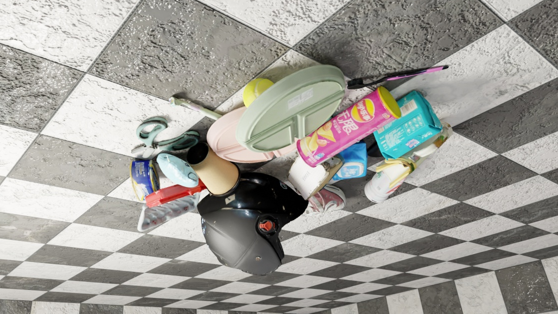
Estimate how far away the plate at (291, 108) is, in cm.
84.5
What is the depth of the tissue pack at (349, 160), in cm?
111.6
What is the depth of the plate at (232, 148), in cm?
97.9
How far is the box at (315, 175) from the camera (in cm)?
109.2
